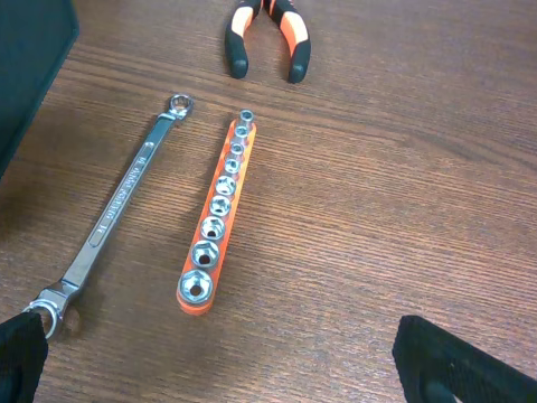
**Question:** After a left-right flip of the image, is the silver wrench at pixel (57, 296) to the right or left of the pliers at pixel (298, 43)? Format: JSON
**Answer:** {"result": "right"}

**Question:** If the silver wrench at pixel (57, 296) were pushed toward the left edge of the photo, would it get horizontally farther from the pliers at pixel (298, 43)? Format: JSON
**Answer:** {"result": "yes"}

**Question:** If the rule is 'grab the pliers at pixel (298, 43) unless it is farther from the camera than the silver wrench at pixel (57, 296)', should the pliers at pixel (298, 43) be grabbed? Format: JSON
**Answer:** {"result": "no"}

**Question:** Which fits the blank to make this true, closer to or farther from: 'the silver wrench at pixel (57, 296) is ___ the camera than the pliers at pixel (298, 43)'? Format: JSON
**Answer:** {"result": "closer to"}

